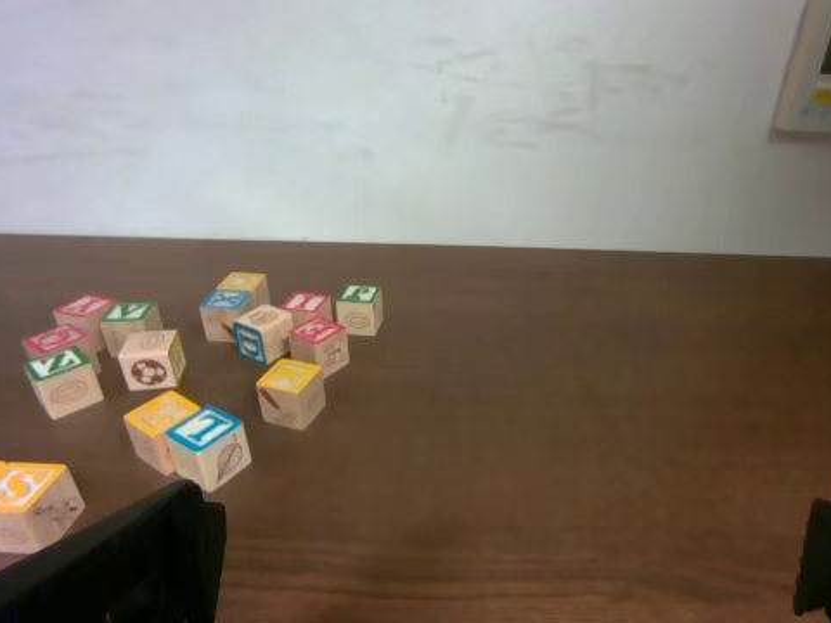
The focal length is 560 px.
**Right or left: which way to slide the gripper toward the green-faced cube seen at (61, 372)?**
Left.

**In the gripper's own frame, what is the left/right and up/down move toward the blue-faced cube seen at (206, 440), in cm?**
Left by 15.2 cm; down by 11.8 cm.

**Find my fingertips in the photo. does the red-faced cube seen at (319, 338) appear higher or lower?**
Higher.

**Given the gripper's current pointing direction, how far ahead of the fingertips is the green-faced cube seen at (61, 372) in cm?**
Roughly 22.8 cm.

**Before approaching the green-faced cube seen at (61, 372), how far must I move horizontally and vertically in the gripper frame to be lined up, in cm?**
Left by 26.8 cm; down by 11.0 cm.

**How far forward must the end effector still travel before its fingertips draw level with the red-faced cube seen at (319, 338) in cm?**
Roughly 27.9 cm.

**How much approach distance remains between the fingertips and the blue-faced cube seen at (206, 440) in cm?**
Roughly 17.3 cm.

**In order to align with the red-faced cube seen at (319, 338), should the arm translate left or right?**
Left.

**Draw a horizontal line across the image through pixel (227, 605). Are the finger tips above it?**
Yes.

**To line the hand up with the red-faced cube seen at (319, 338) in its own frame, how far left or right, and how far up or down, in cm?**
Left by 11.8 cm; down by 11.1 cm.

